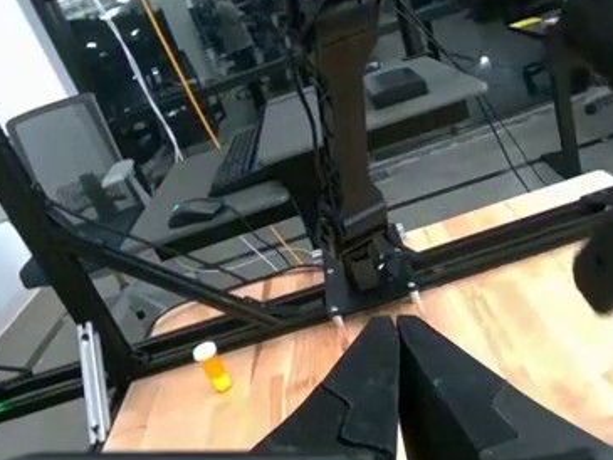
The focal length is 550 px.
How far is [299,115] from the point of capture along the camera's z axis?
130.2 centimetres

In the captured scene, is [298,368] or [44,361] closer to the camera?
[298,368]

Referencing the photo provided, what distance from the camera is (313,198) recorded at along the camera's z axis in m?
1.078

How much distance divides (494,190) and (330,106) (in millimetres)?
2483

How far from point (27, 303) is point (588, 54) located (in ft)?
11.274

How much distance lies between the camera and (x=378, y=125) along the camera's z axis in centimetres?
101.3

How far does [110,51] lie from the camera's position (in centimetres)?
356.7

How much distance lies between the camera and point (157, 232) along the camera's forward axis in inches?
43.89

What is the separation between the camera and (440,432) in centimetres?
7.1

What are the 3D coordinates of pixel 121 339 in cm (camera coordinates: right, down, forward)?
(-24.7, 14.9, 75.2)

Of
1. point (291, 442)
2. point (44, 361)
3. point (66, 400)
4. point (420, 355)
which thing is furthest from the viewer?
point (44, 361)

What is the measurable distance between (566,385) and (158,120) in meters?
3.518

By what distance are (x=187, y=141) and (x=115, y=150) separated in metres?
0.939

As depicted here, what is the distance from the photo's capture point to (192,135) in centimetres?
370.6

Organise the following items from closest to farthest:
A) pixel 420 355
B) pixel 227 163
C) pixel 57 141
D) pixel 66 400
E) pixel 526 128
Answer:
pixel 420 355, pixel 66 400, pixel 227 163, pixel 57 141, pixel 526 128

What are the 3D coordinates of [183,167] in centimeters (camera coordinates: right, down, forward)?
(-33.5, -17.3, 154.3)

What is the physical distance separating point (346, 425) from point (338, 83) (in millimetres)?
507

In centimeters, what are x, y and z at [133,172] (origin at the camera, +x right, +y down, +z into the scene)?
(-80.8, -27.2, 264.5)

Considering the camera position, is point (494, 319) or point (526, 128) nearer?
point (494, 319)

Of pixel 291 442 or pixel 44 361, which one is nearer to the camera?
pixel 291 442

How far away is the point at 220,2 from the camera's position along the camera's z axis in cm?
351.6

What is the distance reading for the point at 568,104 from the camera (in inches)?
100.52

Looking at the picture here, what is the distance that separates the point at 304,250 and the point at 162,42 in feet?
9.547
